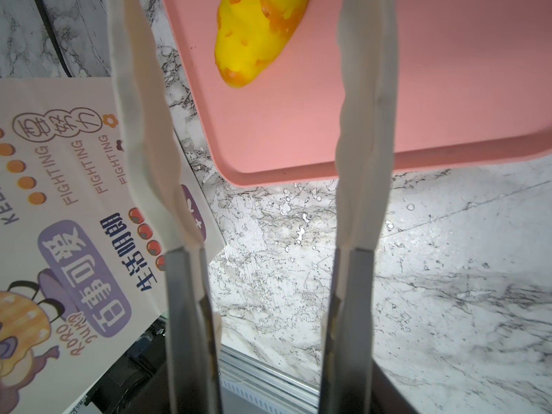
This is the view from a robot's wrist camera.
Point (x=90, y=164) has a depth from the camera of 20cm.
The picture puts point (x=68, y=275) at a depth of 17cm.
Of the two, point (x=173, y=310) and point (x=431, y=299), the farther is point (x=431, y=299).
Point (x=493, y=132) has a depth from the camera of 14cm.
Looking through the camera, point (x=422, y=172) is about 17cm away.
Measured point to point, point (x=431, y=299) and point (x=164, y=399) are 22cm apart.
